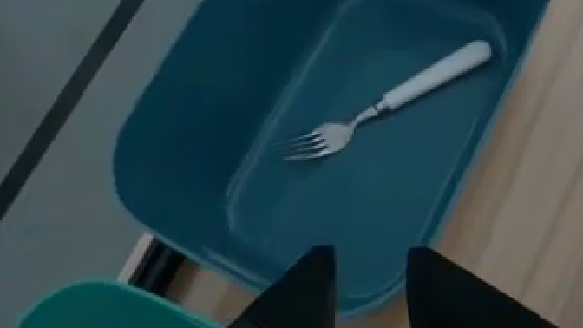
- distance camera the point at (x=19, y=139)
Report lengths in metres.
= 1.644
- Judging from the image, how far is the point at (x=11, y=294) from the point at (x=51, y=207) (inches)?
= 9.3
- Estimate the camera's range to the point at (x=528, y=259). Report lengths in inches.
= 13.7
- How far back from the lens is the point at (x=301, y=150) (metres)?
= 0.416
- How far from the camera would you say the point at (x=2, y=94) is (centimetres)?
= 173.3
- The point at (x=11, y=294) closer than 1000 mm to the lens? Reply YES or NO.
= NO
